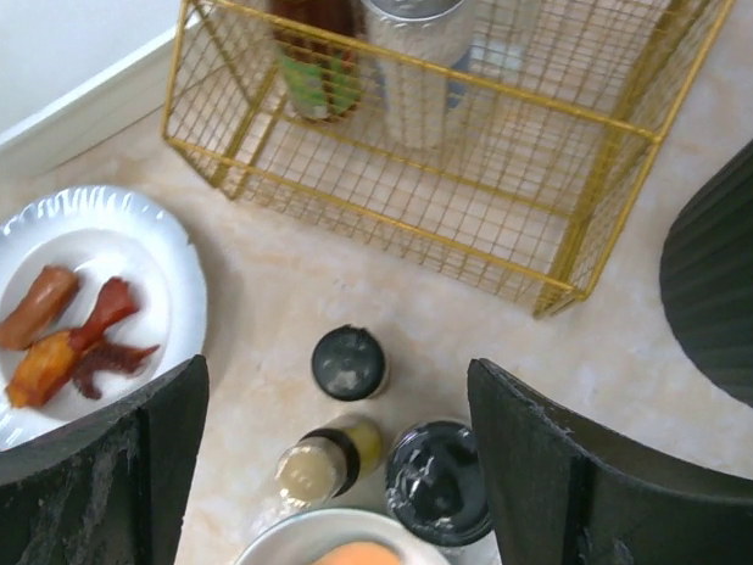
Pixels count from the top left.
Prompt: Should the robot shift its gripper right or left to make more space between the gripper and the dark-lidded jar at (317, 63)?
Response: right

Prompt: Determine whether the gripper fingers lie to the left or right of the silver-lidded jar at (417, 27) in image coordinates.
Response: left

